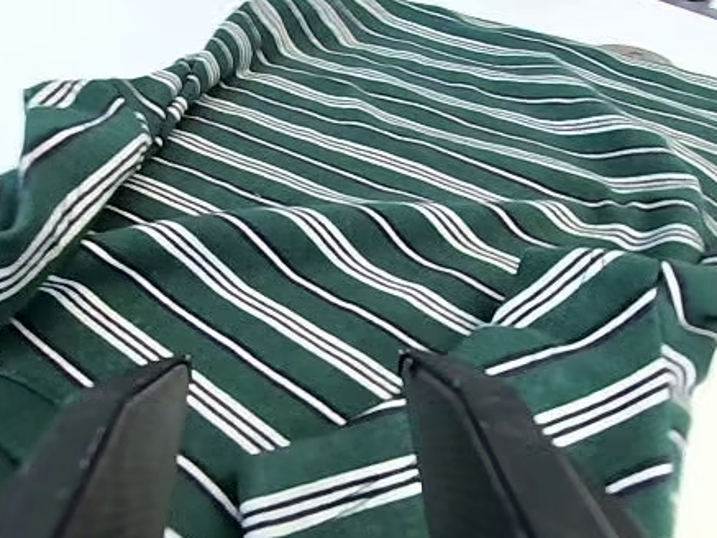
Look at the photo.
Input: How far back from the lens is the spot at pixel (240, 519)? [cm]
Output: 11.9cm
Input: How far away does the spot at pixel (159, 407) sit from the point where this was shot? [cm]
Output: 8.0cm
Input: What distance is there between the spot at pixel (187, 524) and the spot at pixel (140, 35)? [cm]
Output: 30.0cm
